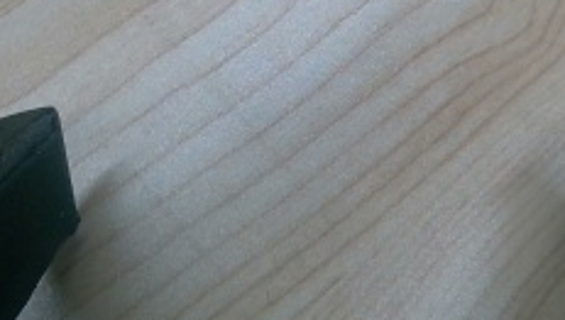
How far is the surface at [99, 230] from me, looking through this camera? Reply in plain English. 9.6 cm or so.
Could you tell me how far apart the surface at [209, 59] and the surface at [262, 189] really are? Reply in plain English. Looks like 3.0 cm.
Could you check if the surface at [470, 69] is closer to the camera than 6 cm? no
Could you tell me how far apart the surface at [316, 301] and the surface at [409, 103] really are? Reply in plain English. Roughly 4.2 cm.
How far does the surface at [470, 69] sit from the surface at [162, 184]? Reply in plain English. About 6.5 cm apart.
What's the distance to the surface at [209, 59] from the camera position? Reply in plain English. About 10.8 cm from the camera.
How much distance separates the camera from the surface at [409, 103]? Reply in plain English. Depth: 10.3 cm.
Please report the distance between the lens and the surface at [316, 301]. Reply in plain English. Somewhere near 9.1 cm.
